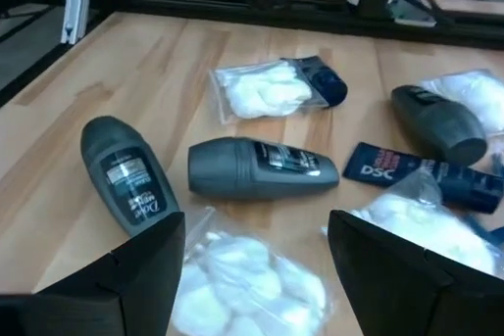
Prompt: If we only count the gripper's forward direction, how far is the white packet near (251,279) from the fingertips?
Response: ~0.055 m.

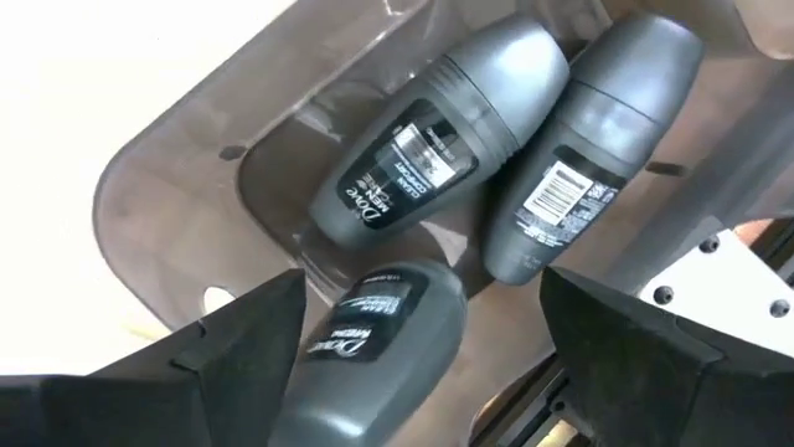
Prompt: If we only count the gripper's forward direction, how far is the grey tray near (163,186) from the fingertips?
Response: ~0.076 m.

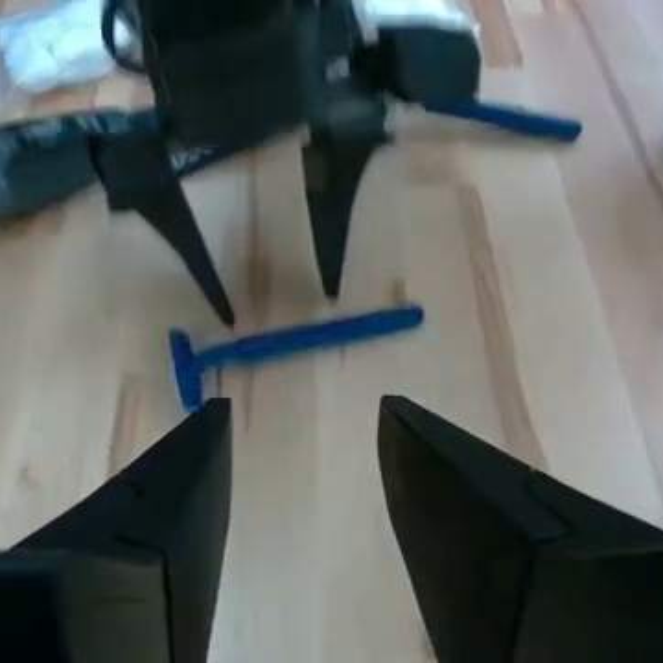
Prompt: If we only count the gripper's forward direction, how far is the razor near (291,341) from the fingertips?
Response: ~0.156 m.

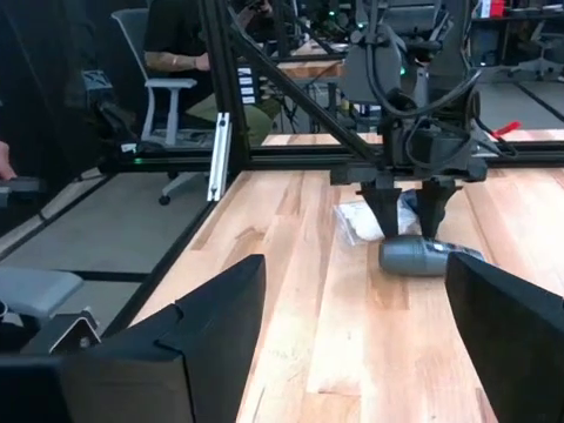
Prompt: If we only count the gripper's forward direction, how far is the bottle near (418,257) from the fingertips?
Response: ~0.258 m.

